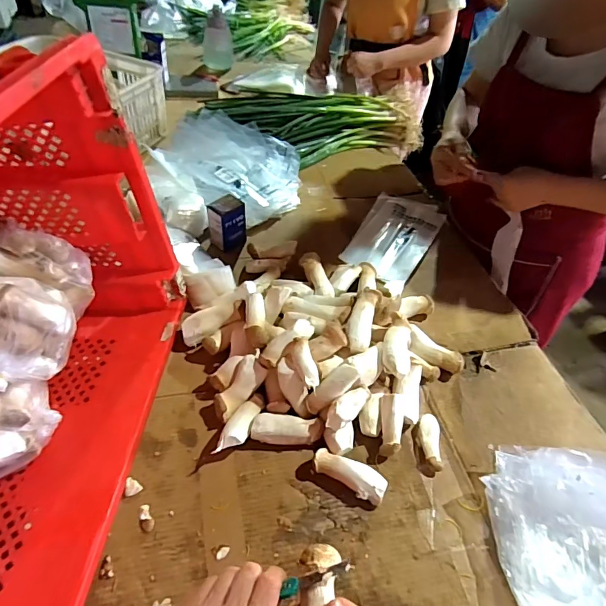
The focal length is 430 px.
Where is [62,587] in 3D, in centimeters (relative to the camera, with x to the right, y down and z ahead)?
(-25.7, 30.4, 45.4)

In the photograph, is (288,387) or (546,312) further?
(546,312)

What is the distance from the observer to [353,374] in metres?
0.596

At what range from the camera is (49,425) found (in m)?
0.547

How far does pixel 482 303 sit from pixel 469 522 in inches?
16.34

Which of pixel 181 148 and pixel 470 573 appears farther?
pixel 181 148

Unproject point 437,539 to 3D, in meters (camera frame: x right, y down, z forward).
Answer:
(0.169, 0.298, 0.536)

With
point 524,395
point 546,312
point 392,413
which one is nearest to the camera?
point 392,413

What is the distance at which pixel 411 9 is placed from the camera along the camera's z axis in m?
1.317

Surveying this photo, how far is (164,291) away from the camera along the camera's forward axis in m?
0.706

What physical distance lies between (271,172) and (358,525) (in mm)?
788

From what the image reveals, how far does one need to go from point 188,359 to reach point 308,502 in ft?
0.981

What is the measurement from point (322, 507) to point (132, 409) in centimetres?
29.2

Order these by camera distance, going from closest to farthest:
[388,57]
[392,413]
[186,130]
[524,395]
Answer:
[392,413] → [524,395] → [186,130] → [388,57]

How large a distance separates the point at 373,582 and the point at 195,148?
1.000 metres

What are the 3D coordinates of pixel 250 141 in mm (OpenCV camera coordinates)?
(-131, -401, 1072)

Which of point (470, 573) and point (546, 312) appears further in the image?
point (546, 312)

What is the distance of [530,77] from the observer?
771 mm

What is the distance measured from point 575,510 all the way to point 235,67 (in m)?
1.651

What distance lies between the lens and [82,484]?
53.0 cm

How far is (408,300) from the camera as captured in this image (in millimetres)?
764

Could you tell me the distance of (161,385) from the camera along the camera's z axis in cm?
65.9

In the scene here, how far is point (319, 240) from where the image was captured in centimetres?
92.5
